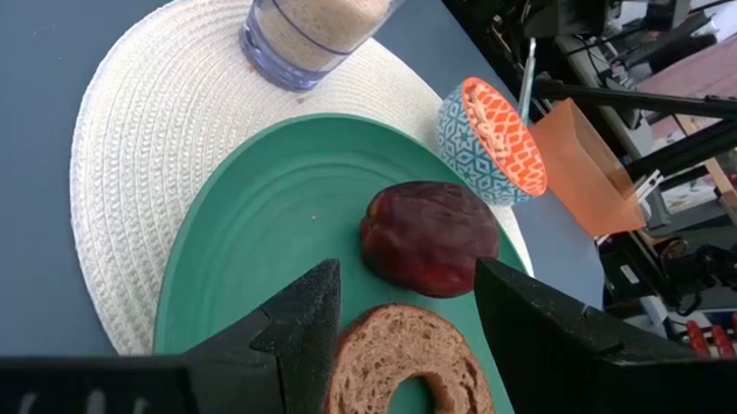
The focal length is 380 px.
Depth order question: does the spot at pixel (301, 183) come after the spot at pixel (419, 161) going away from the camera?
No.

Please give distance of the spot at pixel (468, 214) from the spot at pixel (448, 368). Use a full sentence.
The spot at pixel (468, 214) and the spot at pixel (448, 368) are 8.4 cm apart.

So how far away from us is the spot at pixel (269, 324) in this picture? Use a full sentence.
From the look of it, the spot at pixel (269, 324) is 6.8 cm from the camera.

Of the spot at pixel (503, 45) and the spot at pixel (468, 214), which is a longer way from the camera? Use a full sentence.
Of the spot at pixel (503, 45) and the spot at pixel (468, 214), the one sitting further away is the spot at pixel (503, 45).

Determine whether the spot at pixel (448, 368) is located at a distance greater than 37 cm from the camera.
No.

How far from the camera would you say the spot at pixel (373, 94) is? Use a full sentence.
The distance between the camera and the spot at pixel (373, 94) comes out to 33.1 cm.

